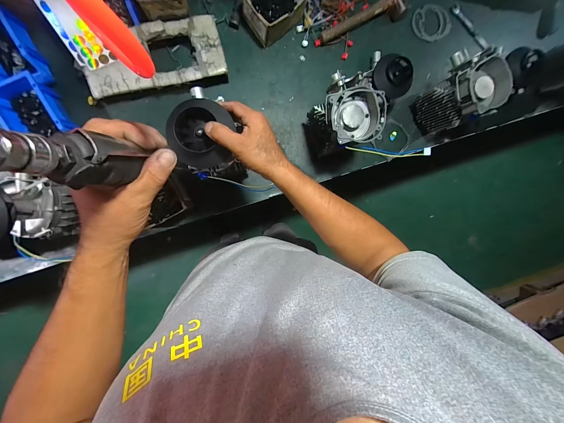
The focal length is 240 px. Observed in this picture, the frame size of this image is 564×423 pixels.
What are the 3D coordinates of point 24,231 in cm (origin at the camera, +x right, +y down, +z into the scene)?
(-48.2, 3.8, 44.5)

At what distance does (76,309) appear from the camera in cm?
24.7

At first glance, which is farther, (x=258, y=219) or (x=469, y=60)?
(x=258, y=219)

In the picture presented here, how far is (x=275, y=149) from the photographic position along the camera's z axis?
1.201ft

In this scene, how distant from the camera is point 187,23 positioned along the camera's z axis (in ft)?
1.965

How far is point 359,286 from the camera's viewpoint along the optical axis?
0.244 metres

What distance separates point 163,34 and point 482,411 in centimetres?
83.5

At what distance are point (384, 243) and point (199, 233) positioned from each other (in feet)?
4.078

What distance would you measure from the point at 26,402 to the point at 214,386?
8.88 inches

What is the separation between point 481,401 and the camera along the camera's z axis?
145 millimetres

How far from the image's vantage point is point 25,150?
4.96 inches

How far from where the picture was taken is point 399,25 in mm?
728

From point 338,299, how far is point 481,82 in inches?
27.35

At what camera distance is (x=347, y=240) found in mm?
374

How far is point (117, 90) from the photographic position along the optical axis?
580 millimetres

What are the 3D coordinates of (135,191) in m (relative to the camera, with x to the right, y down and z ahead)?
(-0.139, -0.019, 0.226)

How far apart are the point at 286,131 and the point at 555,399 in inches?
26.99

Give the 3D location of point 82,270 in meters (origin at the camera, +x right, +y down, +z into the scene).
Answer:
(-0.203, 0.061, 0.241)

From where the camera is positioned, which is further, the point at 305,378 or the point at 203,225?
the point at 203,225

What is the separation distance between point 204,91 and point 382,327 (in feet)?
2.219

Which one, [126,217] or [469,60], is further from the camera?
[469,60]

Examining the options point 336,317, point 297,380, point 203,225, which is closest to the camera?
point 297,380

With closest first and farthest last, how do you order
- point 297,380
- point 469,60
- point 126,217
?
point 297,380 → point 126,217 → point 469,60
